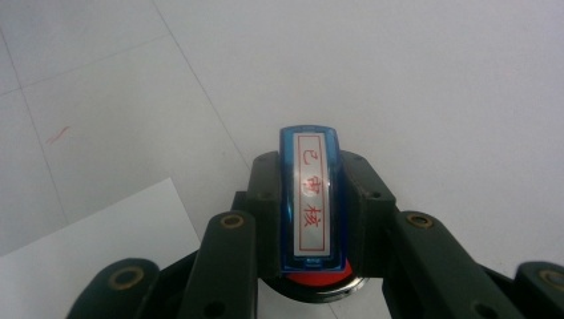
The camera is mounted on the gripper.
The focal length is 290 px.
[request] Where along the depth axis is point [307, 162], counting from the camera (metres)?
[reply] 0.09m
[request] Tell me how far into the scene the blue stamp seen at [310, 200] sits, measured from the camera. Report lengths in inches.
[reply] 3in
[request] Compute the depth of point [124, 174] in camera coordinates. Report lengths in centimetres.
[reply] 15cm
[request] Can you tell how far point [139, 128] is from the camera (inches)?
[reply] 6in
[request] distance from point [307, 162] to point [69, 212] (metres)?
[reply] 0.13m
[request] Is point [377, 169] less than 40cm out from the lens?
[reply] yes
